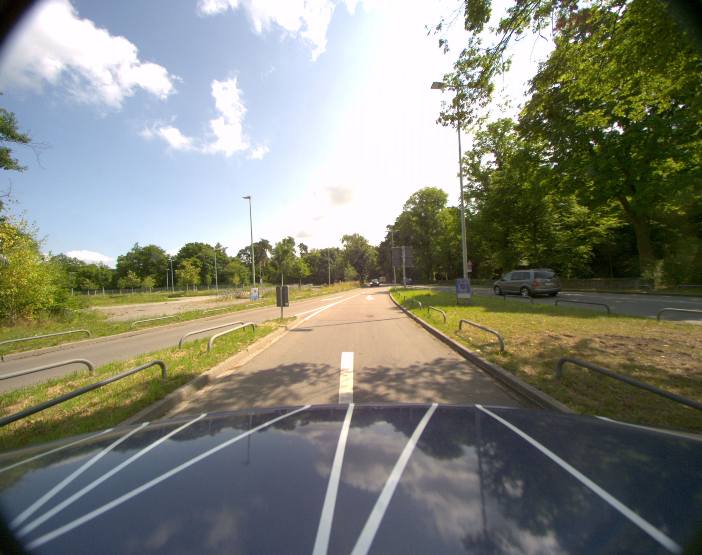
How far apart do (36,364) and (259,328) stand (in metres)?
5.23

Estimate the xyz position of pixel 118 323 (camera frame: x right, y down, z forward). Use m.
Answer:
(-11.40, 2.12, 12.03)

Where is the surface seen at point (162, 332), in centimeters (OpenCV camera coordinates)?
(-739, 204, 959)

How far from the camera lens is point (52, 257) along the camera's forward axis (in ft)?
38.1

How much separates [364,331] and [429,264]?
175ft

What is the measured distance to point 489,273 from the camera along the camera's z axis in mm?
36220

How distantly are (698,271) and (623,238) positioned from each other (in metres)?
13.5

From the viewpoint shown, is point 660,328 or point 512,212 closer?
point 660,328

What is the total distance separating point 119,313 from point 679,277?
3580 cm

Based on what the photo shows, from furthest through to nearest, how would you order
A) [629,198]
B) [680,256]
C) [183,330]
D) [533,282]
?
1. [629,198]
2. [680,256]
3. [533,282]
4. [183,330]

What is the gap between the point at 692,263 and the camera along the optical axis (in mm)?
15454

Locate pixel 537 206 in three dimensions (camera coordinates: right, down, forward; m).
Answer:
(17.42, -6.94, 23.17)

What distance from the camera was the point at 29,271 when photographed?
32.6 feet

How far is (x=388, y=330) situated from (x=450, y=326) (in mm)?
1888

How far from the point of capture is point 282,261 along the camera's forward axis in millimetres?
27859

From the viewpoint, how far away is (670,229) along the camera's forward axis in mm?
26109

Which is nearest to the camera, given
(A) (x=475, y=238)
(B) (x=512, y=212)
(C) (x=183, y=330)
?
(C) (x=183, y=330)

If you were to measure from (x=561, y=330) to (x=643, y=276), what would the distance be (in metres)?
19.4

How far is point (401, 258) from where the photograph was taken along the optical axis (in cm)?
2729

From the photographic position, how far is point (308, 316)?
11376mm

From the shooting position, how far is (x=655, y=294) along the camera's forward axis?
45.4 ft

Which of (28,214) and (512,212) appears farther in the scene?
(512,212)

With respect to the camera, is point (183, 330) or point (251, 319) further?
point (251, 319)
